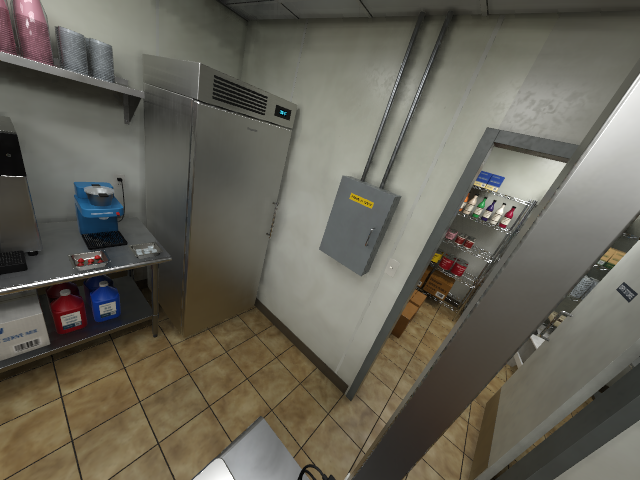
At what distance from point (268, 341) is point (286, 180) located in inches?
59.07

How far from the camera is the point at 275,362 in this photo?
6.626 feet

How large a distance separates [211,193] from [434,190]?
137.5 centimetres

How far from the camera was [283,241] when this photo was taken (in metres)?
2.108

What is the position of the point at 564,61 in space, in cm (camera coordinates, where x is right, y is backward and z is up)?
(98.0, -92.6, 71.6)

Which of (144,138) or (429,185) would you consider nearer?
(429,185)

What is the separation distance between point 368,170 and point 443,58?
0.646 metres

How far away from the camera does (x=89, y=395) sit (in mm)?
1462

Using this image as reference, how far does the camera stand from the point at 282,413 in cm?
167.9

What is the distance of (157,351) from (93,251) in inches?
35.90

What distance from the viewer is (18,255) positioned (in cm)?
122.2

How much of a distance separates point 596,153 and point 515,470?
2.002 m

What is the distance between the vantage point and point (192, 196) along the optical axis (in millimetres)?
1442

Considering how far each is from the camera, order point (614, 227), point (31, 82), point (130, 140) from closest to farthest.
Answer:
point (614, 227), point (31, 82), point (130, 140)

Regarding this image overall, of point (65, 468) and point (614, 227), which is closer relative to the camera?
point (614, 227)

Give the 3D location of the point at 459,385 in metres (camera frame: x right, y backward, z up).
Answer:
(0.190, -0.315, -0.199)

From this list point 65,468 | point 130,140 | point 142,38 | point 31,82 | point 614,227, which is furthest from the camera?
point 130,140

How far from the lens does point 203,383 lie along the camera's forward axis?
1709 mm

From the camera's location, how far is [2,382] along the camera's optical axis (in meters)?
1.401

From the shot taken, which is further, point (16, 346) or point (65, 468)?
point (16, 346)

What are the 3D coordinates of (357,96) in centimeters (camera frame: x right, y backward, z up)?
(23.9, -147.0, 91.4)

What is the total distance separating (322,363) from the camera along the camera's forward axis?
2.035 metres

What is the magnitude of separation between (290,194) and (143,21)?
57.16 inches
